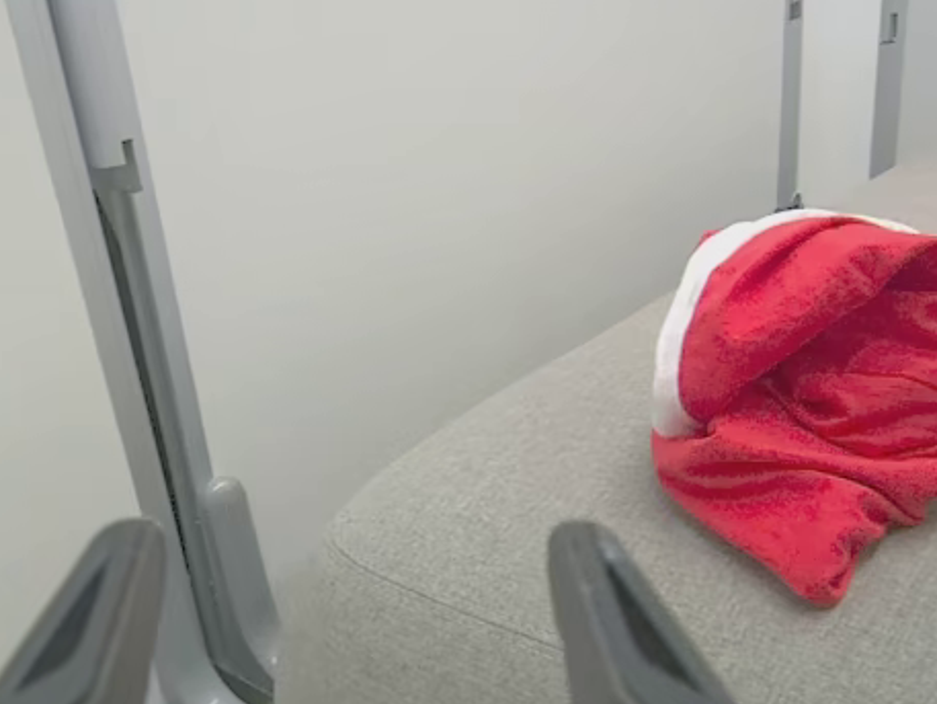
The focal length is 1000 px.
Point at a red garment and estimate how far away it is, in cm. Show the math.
Pixel: (839, 331)
Opposite edges: (715, 532), (928, 236)
Apparent size = sqrt((928 - 715)^2 + (532 - 236)^2) = 365 px
True size: about 13.0 cm
Distance = focal length * true size / apparent size = 1000 * 13.0 / 365 = 35.6 cm
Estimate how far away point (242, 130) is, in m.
0.733
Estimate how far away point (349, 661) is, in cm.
46.3
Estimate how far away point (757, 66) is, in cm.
132.5
